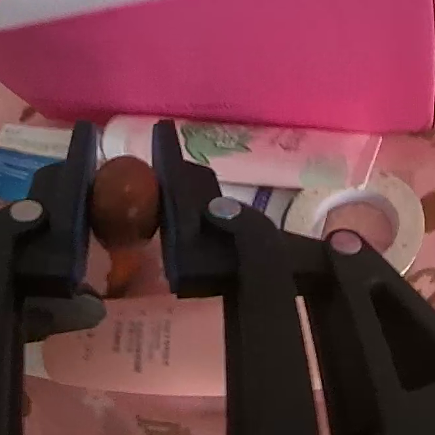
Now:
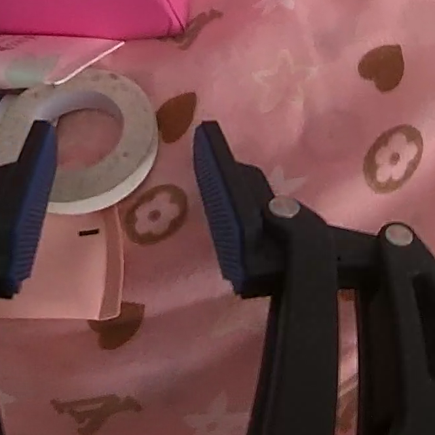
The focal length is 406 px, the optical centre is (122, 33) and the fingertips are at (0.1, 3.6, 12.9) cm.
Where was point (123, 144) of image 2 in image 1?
[401, 236]
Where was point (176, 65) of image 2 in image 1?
[433, 163]
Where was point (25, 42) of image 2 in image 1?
[303, 141]
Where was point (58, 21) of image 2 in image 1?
[319, 116]
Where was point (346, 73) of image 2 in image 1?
out of view
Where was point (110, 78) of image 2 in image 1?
[381, 177]
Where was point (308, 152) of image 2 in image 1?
out of view
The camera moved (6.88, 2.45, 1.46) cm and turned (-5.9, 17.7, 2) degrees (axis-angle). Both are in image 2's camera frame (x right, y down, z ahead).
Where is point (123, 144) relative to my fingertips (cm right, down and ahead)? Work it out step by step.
Same point in image 1: (401, 236)
Lens distortion: too large to triangulate
Estimated depth: about 13.5 cm
Right of the camera = (x - centre x) * depth / focal length = (123 - 122) * 13.5 / 406 = 0.0 cm
Down from the camera = (y - centre y) * depth / focal length = (144 - 33) * 13.5 / 406 = 3.7 cm
Offset = (right, down, depth) - fingertips = (0.0, 3.7, 13.5) - (0.1, 3.6, 12.9) = (-0.1, 0.1, 0.6) cm
Would closing now pinch that exact spot? maybe
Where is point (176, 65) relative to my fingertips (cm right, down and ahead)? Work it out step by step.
Same point in image 1: (433, 163)
Lens distortion: too large to triangulate
Estimated depth: about 15.8 cm
Right of the camera = (x - centre x) * depth / focal length = (176 - 122) * 15.8 / 406 = 2.1 cm
Down from the camera = (y - centre y) * depth / focal length = (65 - 33) * 15.8 / 406 = 1.2 cm
Offset = (right, down, depth) - fingertips = (2.1, 1.2, 15.8) - (0.1, 3.6, 12.9) = (2.0, -2.4, 2.9) cm
Would closing now pinch that exact spot? no
